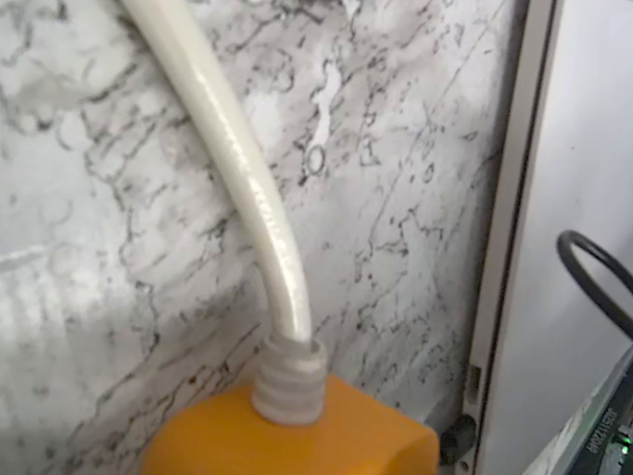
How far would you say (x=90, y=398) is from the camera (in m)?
0.082

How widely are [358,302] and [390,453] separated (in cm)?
4.3

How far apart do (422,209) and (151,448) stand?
3.26 inches

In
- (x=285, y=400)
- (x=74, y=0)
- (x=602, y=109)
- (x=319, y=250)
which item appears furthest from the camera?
(x=602, y=109)

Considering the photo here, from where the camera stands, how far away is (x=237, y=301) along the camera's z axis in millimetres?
102

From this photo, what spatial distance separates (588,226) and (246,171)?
0.178 meters

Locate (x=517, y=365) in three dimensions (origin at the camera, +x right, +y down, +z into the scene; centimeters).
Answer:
(6.2, 3.8, 20.8)

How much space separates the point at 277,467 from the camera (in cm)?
8.8

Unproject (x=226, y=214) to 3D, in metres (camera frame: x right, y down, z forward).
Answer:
(-0.014, -0.003, 0.095)

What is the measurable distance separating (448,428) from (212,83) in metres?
0.147

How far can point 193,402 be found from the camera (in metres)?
0.099

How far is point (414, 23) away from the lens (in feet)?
0.412

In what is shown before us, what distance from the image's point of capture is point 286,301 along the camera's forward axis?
0.098 m

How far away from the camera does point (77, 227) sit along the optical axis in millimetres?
75

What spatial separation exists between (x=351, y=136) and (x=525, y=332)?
0.375 feet

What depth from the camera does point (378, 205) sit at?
0.435ft

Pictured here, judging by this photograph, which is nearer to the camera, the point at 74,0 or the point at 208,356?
the point at 74,0

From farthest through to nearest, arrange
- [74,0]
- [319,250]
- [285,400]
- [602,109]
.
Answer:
1. [602,109]
2. [319,250]
3. [285,400]
4. [74,0]

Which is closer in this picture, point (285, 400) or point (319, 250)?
point (285, 400)

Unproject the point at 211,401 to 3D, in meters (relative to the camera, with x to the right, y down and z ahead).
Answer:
(-0.017, 0.025, 0.100)

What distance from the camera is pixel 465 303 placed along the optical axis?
0.184 m

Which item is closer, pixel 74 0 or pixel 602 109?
pixel 74 0
